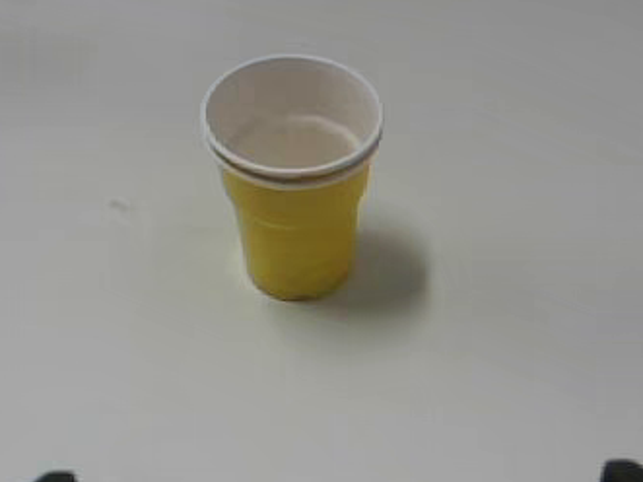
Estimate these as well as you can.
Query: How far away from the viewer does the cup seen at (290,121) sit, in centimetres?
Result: 40.0 centimetres
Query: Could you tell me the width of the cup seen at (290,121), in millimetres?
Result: 54 millimetres
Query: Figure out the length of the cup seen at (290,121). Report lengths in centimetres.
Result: 9.8 centimetres
